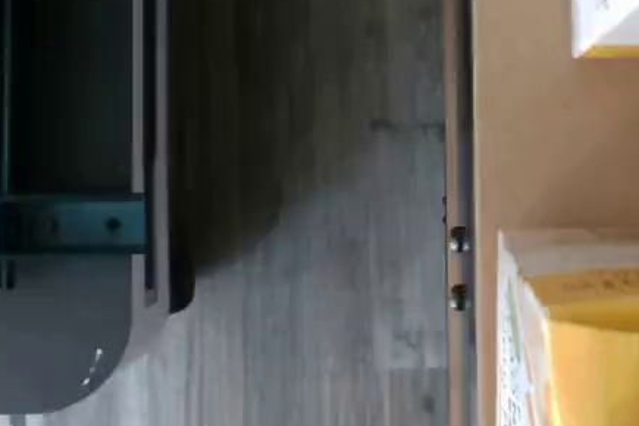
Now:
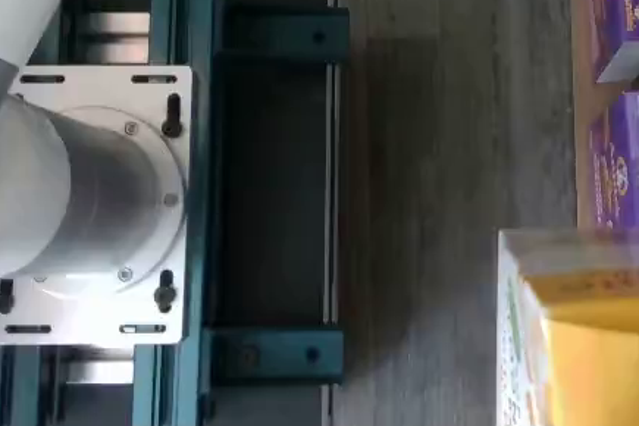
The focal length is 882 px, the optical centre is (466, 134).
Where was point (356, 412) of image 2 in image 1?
[224, 297]
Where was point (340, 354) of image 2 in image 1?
[141, 225]
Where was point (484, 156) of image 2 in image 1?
[356, 40]
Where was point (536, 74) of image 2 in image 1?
out of view
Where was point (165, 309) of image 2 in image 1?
out of view
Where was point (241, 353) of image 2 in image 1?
[38, 222]
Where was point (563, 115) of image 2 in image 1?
out of view
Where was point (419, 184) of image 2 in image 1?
[288, 69]
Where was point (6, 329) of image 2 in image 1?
out of view
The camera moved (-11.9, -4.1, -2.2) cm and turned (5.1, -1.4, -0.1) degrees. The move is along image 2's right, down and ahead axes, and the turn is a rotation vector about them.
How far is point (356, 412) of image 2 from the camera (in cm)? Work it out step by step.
In image 1: (224, 297)
Lens distortion: small
Without the rotation = (224, 297) rotated by (-5.1, 1.4, 0.1) degrees = (242, 378)
Parallax in x = 242 − 356 = -114 px
Pixels from centre = 242 − 466 = -224 px
Depth = (focal length × move right − pixels from centre × move ahead) / parallax = (882 × (-11.9) − (-224) × (-2.2)) / (-114) = (-10495.8 − 492.8) / (-114) = -10988.6 / (-114) = 96.4 cm
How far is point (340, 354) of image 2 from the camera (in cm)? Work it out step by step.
In image 1: (141, 225)
Lens distortion: small
Without the rotation = (141, 225) rotated by (-5.1, 1.4, 0.1) degrees = (161, 304)
Parallax in x = 161 − 340 = -179 px
Pixels from centre = 161 − 466 = -305 px
Depth = (focal length × move right − pixels from centre × move ahead) / parallax = (882 × (-11.9) − (-305) × (-2.2)) / (-179) = (-10495.8 − 671) / (-179) = -11166.8 / (-179) = 62.4 cm
